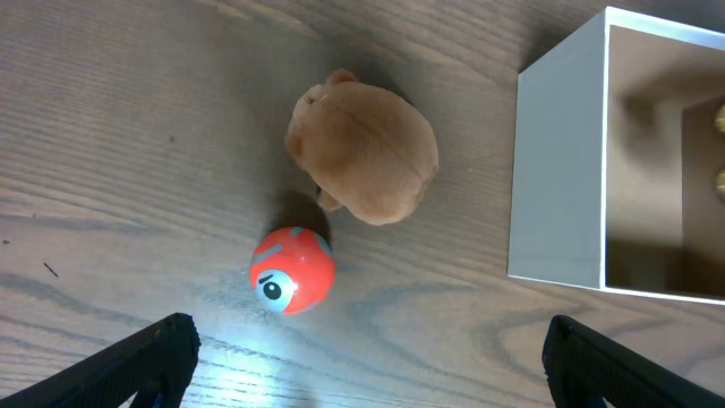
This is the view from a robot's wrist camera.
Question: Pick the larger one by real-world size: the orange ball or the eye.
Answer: the orange ball

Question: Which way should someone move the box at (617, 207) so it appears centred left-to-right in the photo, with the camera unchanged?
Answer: left

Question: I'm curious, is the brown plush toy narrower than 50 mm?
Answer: no

